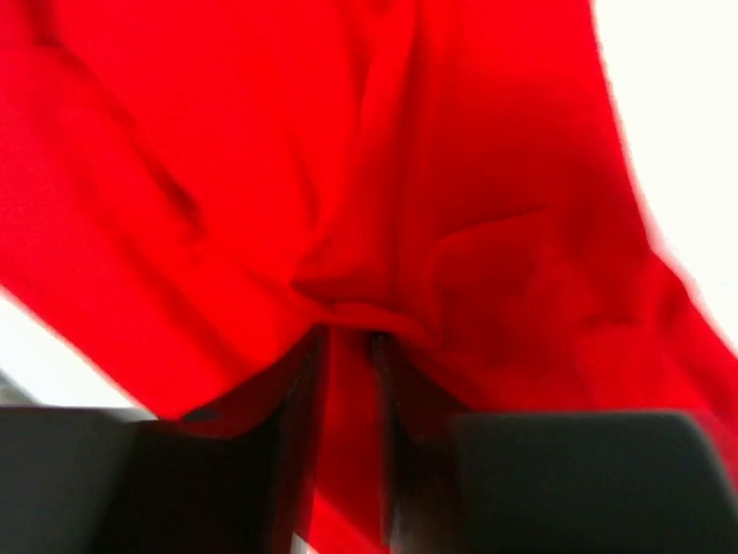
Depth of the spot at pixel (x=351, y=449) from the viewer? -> Its depth is about 16.4 centimeters.
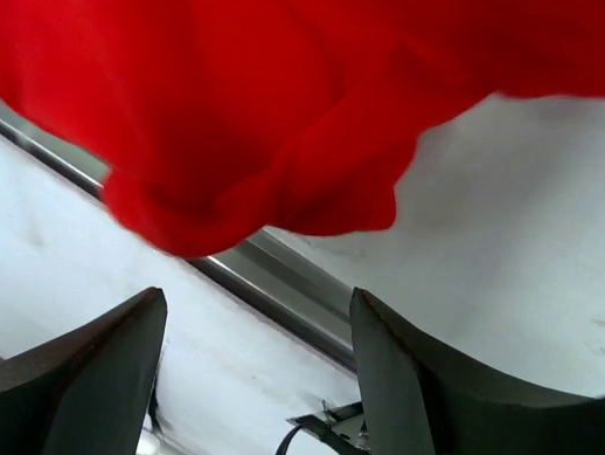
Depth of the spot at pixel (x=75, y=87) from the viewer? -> Its depth is about 13.0 centimeters.
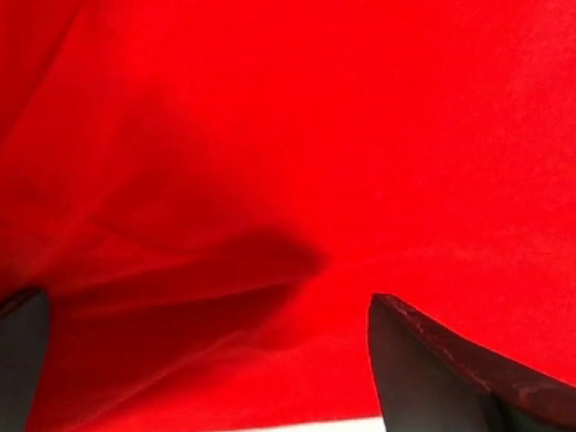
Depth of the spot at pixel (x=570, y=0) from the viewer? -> Its depth is about 16.3 centimeters.
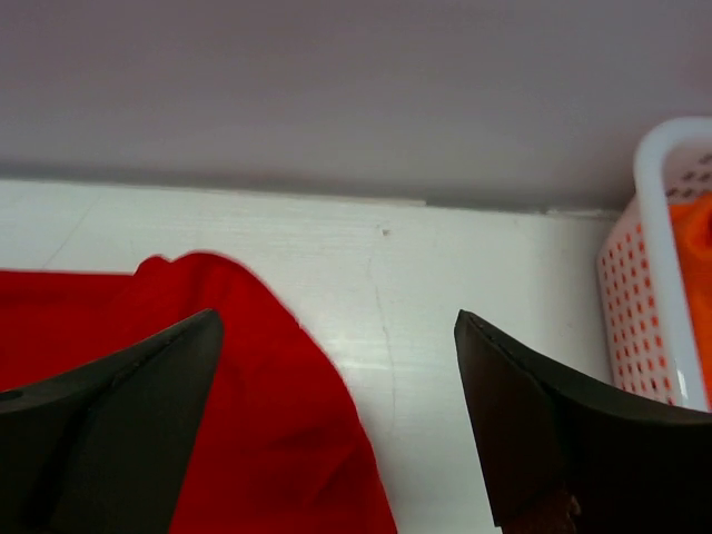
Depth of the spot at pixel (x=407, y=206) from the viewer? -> Its depth is about 31.6 centimeters.
